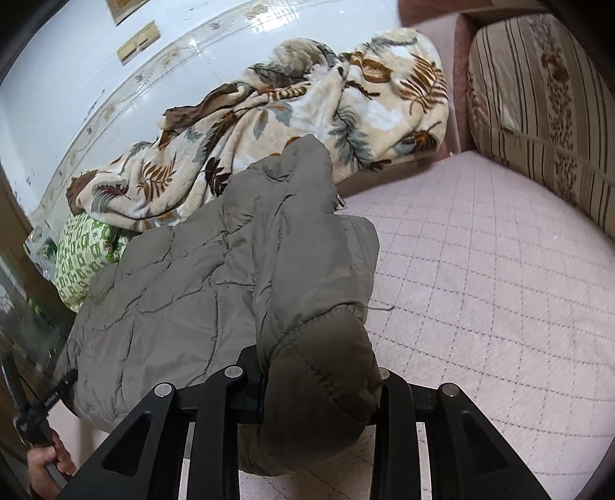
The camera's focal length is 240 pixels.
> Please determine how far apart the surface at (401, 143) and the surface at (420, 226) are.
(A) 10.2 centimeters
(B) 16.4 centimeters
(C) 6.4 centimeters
B
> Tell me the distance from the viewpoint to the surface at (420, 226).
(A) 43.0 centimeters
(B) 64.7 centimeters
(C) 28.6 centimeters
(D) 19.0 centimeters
C
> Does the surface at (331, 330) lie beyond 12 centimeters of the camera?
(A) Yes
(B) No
B
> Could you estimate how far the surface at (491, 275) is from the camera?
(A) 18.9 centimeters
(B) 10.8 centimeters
A
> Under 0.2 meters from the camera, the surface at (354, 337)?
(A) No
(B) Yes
B
